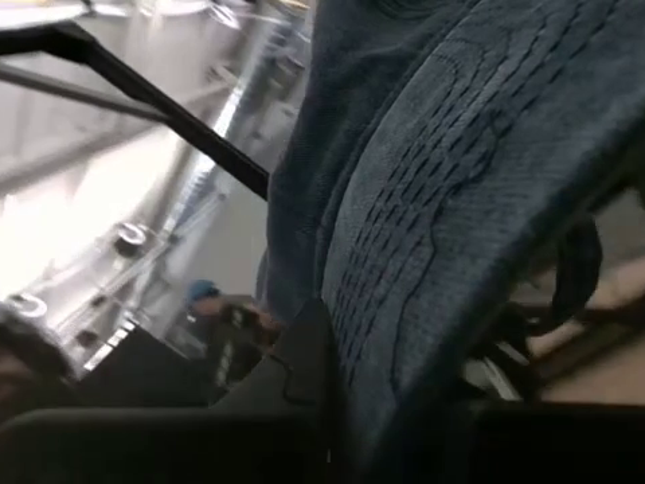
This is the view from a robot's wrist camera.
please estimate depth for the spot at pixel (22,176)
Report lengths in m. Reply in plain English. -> Close to 2.72 m.
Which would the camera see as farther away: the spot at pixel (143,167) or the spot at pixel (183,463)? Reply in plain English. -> The spot at pixel (143,167) is the more distant one.
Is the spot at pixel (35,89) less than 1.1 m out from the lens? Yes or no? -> Yes
